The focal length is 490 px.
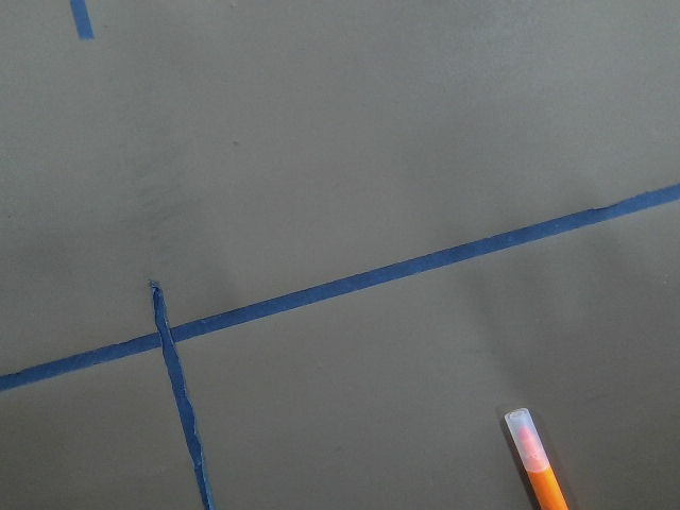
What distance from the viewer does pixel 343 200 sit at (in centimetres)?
32.7

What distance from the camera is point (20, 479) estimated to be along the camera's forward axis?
319 millimetres

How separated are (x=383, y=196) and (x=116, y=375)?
0.21m

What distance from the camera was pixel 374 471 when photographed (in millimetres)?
320

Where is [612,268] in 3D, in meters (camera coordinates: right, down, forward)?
(0.179, 0.007, 0.324)

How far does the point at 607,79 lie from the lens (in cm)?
33.0

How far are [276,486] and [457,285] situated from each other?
17.5 cm

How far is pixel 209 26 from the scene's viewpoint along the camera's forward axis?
1.088 feet

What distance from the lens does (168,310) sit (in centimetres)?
32.4

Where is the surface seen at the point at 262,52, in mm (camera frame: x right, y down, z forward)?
(-52, -138, 331)

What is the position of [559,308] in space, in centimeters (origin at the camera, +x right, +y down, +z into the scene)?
(14.3, 3.3, 32.3)

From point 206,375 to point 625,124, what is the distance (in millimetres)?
323

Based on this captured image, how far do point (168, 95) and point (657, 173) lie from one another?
0.33 meters

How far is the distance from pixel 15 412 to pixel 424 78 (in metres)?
0.35

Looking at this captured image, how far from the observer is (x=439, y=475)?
0.32m

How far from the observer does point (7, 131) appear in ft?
1.08

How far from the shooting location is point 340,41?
1.087 ft

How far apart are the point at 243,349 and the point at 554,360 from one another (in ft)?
0.66
